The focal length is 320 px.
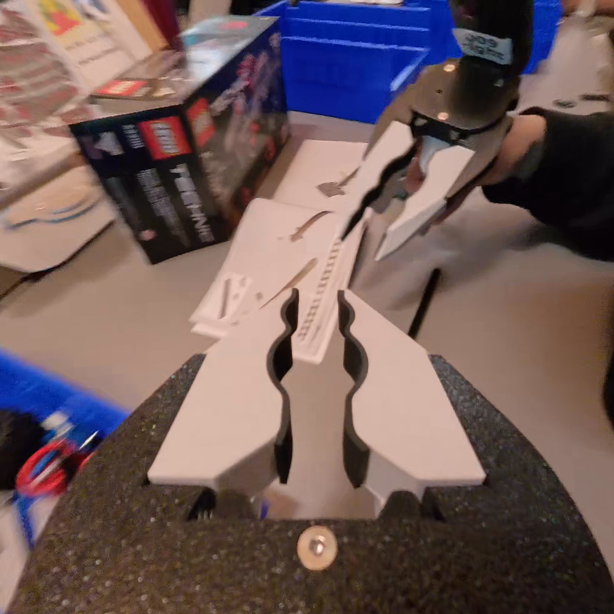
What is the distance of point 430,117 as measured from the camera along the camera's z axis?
0.815 feet

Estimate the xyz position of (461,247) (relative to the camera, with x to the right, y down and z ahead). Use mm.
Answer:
(170, -63, 349)

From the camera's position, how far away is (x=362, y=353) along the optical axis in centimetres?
9.6

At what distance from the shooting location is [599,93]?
56.8 cm

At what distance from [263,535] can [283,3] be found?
85.5 cm

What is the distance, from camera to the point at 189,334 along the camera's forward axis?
0.996 ft

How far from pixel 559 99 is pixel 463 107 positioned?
0.498 metres

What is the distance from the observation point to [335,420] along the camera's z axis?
0.793 ft

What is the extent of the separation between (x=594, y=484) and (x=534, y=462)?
0.712ft

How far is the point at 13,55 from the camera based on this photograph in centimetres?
30.2

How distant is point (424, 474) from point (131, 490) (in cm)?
5.7

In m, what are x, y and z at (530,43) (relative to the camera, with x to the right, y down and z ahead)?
(0.155, -0.180, 0.228)

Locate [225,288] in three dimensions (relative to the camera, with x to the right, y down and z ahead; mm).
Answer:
(-81, -17, 332)

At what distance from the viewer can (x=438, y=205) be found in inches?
9.37

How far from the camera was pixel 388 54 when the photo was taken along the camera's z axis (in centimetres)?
45.5

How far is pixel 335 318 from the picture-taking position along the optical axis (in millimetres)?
301

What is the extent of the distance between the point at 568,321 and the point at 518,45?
218mm

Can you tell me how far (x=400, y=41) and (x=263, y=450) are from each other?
0.761 meters
